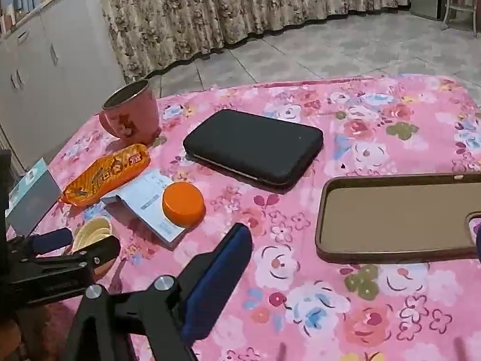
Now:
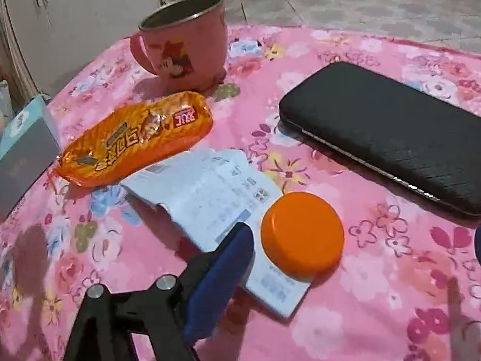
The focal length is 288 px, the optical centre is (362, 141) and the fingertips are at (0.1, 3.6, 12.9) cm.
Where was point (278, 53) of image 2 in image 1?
[192, 111]
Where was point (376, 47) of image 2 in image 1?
[253, 93]
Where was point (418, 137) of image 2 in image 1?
[254, 146]
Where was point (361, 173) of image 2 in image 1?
[222, 172]
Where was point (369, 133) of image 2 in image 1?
[226, 149]
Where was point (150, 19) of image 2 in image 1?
[109, 100]
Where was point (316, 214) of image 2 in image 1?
[187, 192]
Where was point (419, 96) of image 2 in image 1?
[265, 121]
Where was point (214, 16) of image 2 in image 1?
[145, 94]
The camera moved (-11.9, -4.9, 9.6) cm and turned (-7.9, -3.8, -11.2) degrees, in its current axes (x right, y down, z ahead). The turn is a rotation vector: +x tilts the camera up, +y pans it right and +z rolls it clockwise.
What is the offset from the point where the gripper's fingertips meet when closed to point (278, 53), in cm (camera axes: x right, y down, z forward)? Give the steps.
In image 1: (192, 111)
Lens distortion: too large to triangulate
Depth by eye ≈ 25.8 cm
Right of the camera ≈ -8.0 cm
Down from the camera ≈ -8.4 cm
Offset = (right, down, depth) - fingertips = (-8.0, -8.4, 25.8) - (0.1, 3.6, 12.9) = (-8.1, -12.0, 12.9) cm
Between the fingers? no
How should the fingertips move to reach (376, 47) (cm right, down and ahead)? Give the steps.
In image 1: (253, 93)
Lens distortion: too large to triangulate
Depth by eye ≈ 27.2 cm
Right of the camera ≈ 1.4 cm
Down from the camera ≈ -9.2 cm
Offset = (right, down, depth) - fingertips = (1.4, -9.2, 27.2) - (0.1, 3.6, 12.9) = (1.3, -12.8, 14.3) cm
Between the fingers? no
